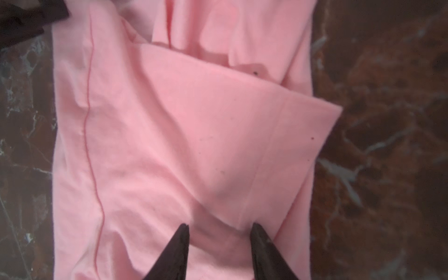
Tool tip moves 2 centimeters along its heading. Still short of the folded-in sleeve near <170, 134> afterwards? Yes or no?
yes

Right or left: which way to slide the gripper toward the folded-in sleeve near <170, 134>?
left

